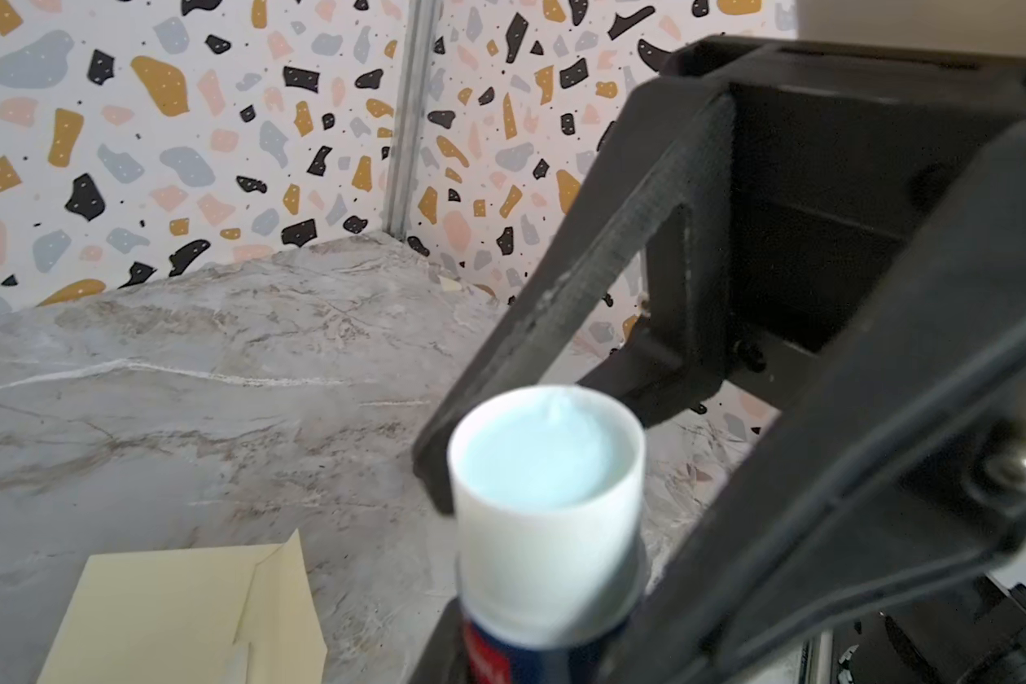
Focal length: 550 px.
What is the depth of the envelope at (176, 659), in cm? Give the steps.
Real span ≈ 15.2 cm
Opposite edges: (46, 659), (324, 659)
Span in the image = 324 - 46 = 278 px
Distance from the camera = focal length · real span / span in the image = 550 · 15.2 / 278 = 30.1 cm
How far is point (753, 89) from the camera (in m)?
0.10
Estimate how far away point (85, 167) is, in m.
0.52
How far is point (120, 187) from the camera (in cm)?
55.3
